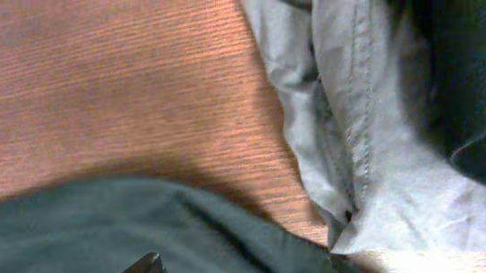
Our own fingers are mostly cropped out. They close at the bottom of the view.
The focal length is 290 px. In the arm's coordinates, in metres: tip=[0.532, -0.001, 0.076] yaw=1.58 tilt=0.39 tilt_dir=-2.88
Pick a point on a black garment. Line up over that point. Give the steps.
Black garment: at (47, 243)
Going straight down, the gripper lands at: (255, 214)
Offset right in the picture ≈ -0.137 m
Offset up in the picture ≈ -0.024 m
Picture right, in the arm's axes = (cos(yaw), sin(yaw)) = (cos(1.58), sin(1.58)) = (-0.009, 1.000)
Picture up, in the arm's axes = (-sin(yaw), cos(yaw)) = (-1.000, -0.009)
Move = offset right × picture right + offset up × picture up = -0.137 × (-0.009, 1.000) + (-0.024) × (-1.000, -0.009) = (0.025, -0.137) m
Goal = tip + move = (0.532, -0.001) + (0.025, -0.137) = (0.557, -0.138) m
Length of the move = √(0.025² + (-0.137)²) = 0.139 m
Lined up before moving (within 0.02 m)? 0.139 ≥ 0.02, so no
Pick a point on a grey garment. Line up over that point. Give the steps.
Grey garment: at (364, 132)
Going straight down, the gripper lands at: (255, 214)
Offset right in the picture ≈ 0.047 m
Offset up in the picture ≈ 0.047 m
Picture right, in the arm's axes = (cos(yaw), sin(yaw)) = (cos(1.58), sin(1.58)) = (-0.009, 1.000)
Picture up, in the arm's axes = (-sin(yaw), cos(yaw)) = (-1.000, -0.009)
Move = offset right × picture right + offset up × picture up = 0.047 × (-0.009, 1.000) + 0.047 × (-1.000, -0.009) = (-0.047, 0.047) m
Goal = tip + move = (0.532, -0.001) + (-0.047, 0.047) = (0.485, 0.046) m
Length of the move = √((-0.047)² + 0.047²) = 0.066 m
Lined up before moving (within 0.02 m)? 0.066 ≥ 0.02, so no
